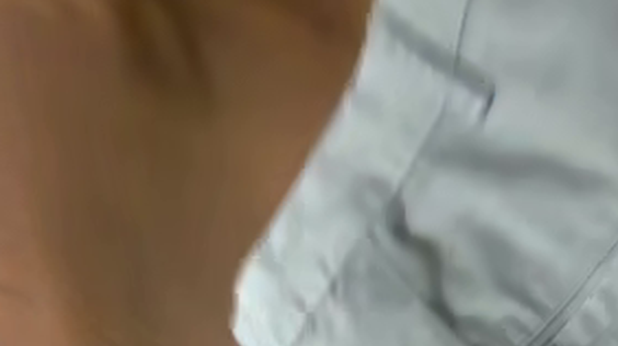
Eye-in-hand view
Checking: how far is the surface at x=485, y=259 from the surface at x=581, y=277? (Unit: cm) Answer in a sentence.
In the real scene, the surface at x=485, y=259 and the surface at x=581, y=277 are separated by 3.0 cm, point to point.

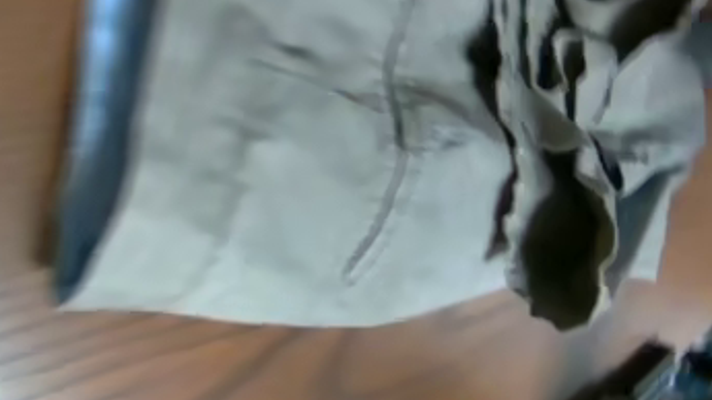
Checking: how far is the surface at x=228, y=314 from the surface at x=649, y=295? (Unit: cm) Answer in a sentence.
In the real scene, the surface at x=228, y=314 and the surface at x=649, y=295 are separated by 51.7 cm, point to point.

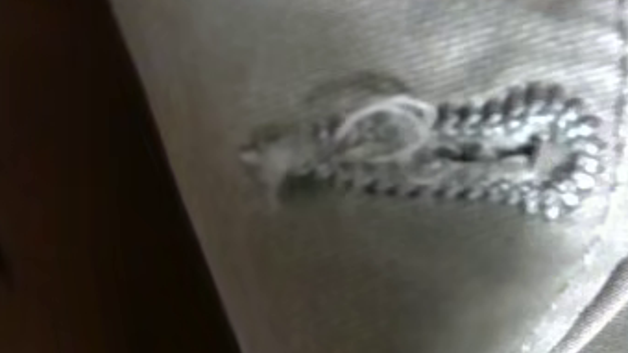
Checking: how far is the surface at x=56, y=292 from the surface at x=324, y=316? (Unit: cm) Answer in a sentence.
In the real scene, the surface at x=56, y=292 and the surface at x=324, y=316 are separated by 4.8 cm, point to point.

